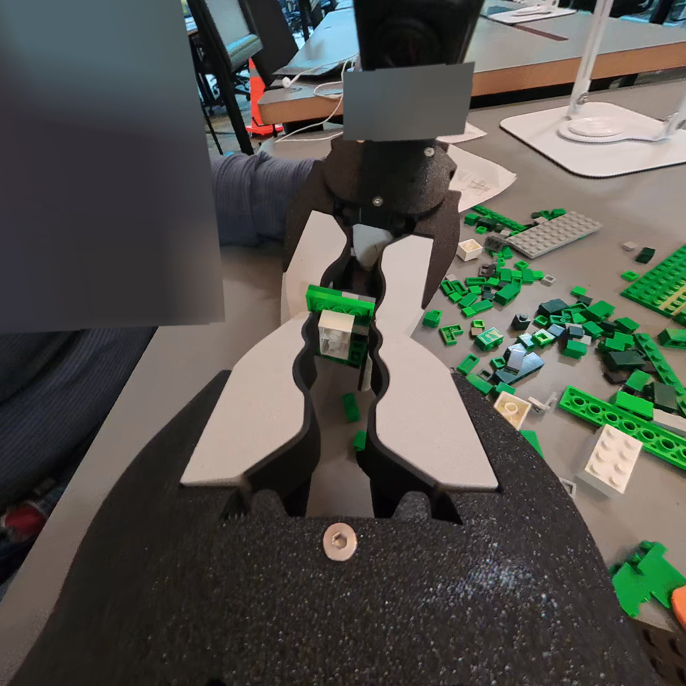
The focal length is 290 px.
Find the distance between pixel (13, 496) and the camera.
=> 23.2 cm.
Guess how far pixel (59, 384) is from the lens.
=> 24.2 cm.
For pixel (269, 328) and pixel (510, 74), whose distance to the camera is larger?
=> Pixel (510, 74).
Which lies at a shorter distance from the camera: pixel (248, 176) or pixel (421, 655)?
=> Pixel (421, 655).
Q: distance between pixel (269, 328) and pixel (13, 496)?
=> 24.5 cm.
